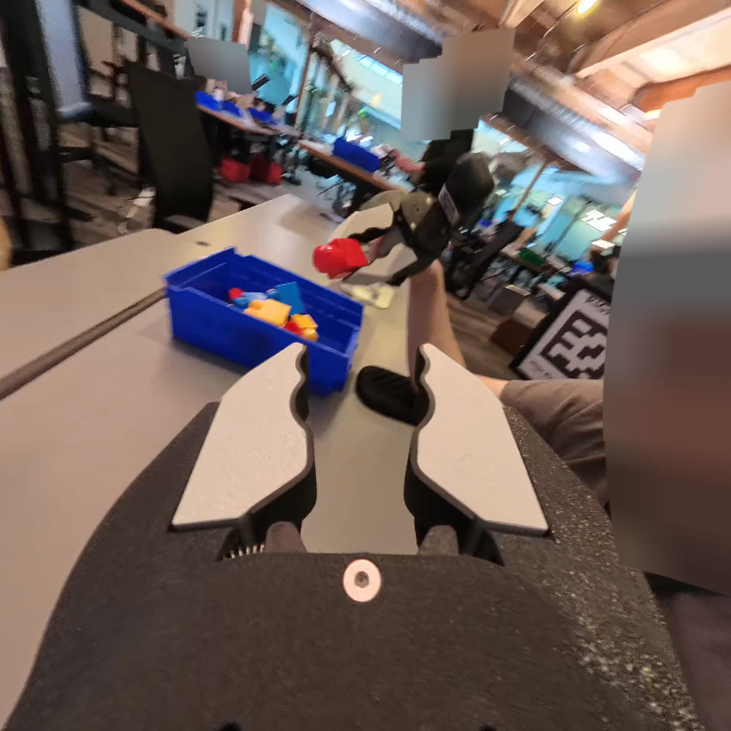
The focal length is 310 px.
Judge whether the spot at [208, 361] lies more than 70 centimeters away from the camera. no
How far is the spot at [208, 361] from the spot at [116, 115] (cm)? Leave out the unit. 301.5
distance from camera to the spot at [116, 115] (cm)? Leave out the unit. 226.1
I need to know if the spot at [179, 614] is closer than 2 centimeters to the camera. no
Tell me how far into the scene the spot at [37, 564] sits, measured from the camera. I need it in cm. Leave out the unit. 23.7
Say the depth of the spot at [44, 94]. I need it in cm. Leave out the unit. 57.8
